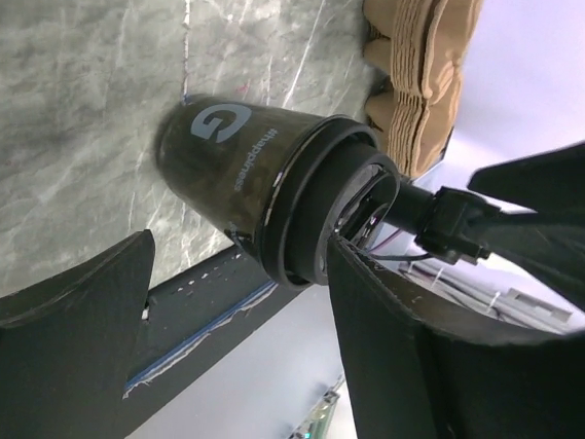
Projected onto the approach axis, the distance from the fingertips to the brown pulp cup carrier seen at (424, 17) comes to 21.1 centimetres.
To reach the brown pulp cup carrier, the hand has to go right.
